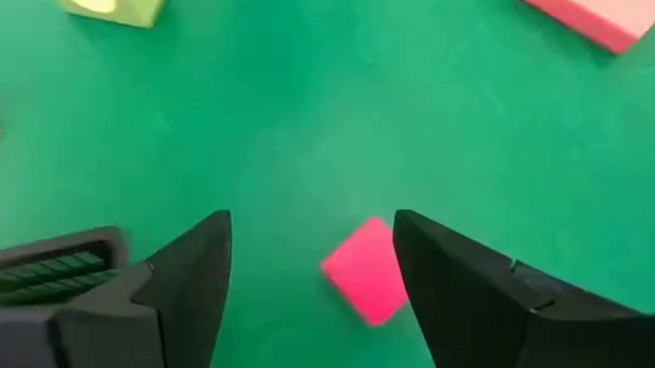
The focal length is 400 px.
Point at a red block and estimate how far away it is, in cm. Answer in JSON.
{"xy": [367, 271], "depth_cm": 14.0}
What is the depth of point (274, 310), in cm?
16.8
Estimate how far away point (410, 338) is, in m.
0.157
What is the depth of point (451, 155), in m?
0.182
